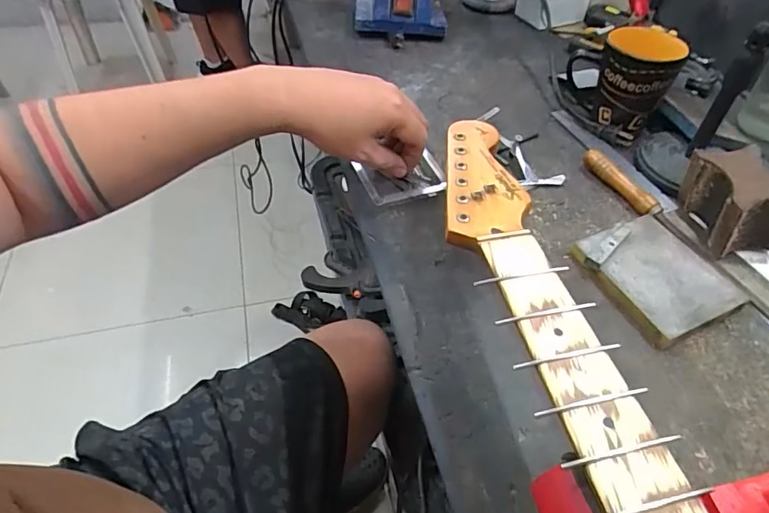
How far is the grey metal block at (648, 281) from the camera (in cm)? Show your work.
Endpoints: (570, 250), (748, 300)
Physical size ≈ 16.4 cm
Size in the image = √((748 - 570)² + (300 - 250)²) = 185 px
Focal length ≈ 490 px
Depth = focal length × physical size / size in the image = 490 × 16.4 / 185 = 43.4 cm
